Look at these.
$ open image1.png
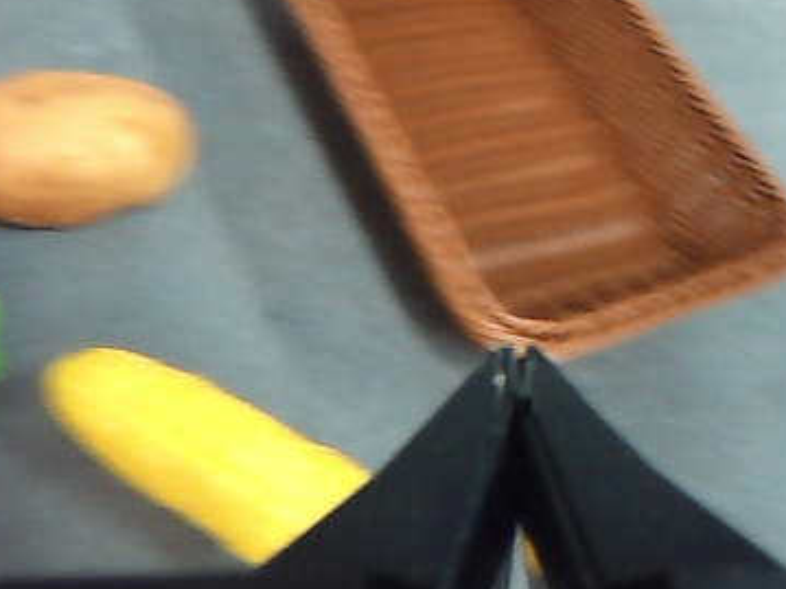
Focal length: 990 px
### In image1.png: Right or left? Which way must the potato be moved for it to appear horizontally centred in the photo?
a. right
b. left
a. right

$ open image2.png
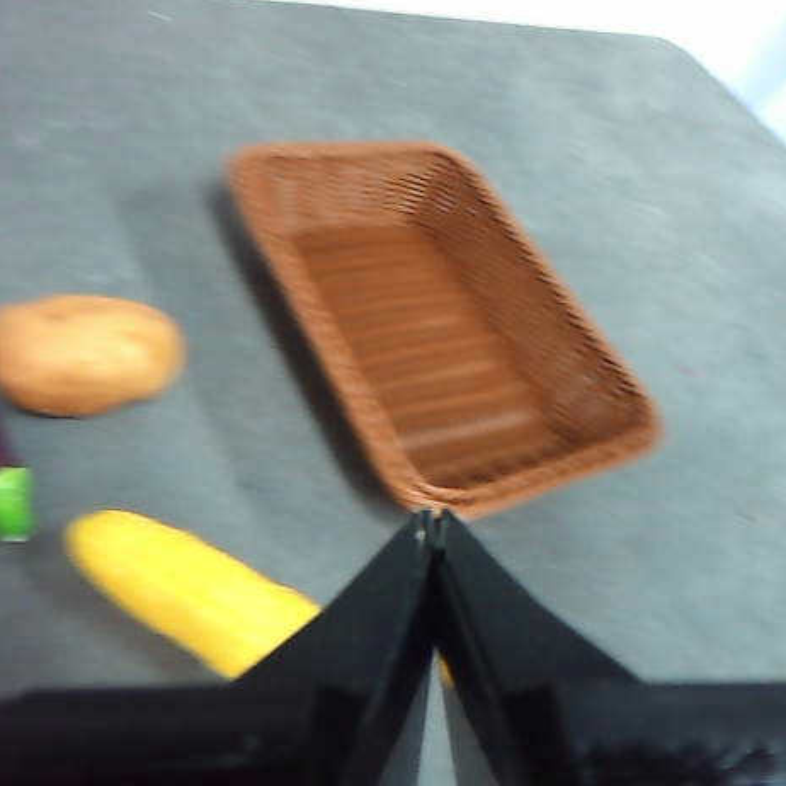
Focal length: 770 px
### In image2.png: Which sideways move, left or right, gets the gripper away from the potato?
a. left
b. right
b. right

